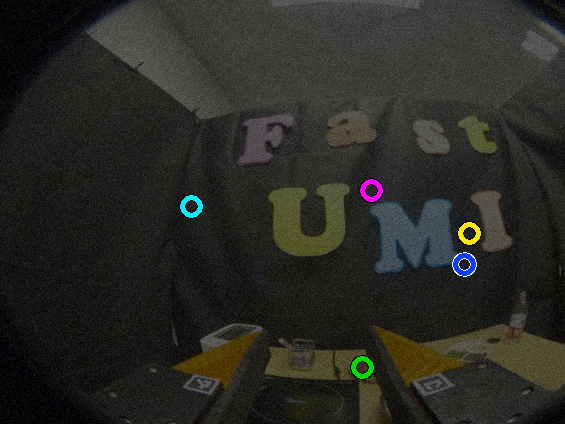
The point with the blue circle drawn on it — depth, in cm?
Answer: 69.2 cm
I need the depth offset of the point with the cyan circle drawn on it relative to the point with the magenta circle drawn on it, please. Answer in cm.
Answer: 16.6 cm
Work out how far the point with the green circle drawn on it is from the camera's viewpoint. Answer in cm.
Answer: 53.1 cm
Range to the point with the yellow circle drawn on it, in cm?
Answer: 72.5 cm
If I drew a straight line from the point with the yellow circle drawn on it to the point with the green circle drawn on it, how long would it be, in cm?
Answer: 76.9 cm
